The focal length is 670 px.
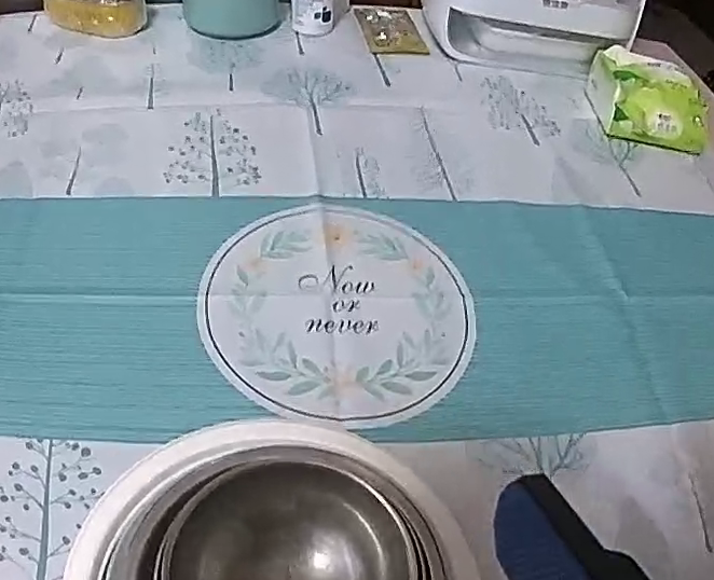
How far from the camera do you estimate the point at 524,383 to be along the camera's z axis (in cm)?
45.8

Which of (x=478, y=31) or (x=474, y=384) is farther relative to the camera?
(x=478, y=31)

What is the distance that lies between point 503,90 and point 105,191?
0.445m

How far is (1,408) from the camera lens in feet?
1.255

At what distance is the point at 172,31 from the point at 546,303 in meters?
0.524

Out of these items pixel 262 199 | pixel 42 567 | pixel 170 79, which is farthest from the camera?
pixel 170 79

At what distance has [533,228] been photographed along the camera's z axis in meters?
0.565

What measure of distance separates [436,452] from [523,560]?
12.31 inches

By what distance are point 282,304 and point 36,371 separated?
179 mm

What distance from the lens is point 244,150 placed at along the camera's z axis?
58.2 cm

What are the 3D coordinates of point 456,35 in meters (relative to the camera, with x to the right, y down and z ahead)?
(0.123, -0.287, 0.716)

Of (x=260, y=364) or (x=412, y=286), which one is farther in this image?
(x=412, y=286)

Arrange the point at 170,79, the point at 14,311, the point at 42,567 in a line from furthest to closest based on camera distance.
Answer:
the point at 170,79 > the point at 14,311 > the point at 42,567

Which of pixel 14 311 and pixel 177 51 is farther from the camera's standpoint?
pixel 177 51

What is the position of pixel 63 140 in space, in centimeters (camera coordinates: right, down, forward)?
(-27.0, -14.2, 56.6)

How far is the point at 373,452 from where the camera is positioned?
38.7 cm

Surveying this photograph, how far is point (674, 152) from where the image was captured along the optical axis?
68.9cm

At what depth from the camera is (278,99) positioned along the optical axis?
64.4cm

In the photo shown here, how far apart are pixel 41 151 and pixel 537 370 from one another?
0.466 m

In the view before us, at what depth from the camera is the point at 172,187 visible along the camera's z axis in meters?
0.540

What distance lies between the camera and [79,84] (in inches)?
24.87

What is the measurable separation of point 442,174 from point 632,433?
28.5 centimetres

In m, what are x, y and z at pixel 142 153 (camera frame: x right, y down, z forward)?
(-0.189, -0.124, 0.564)
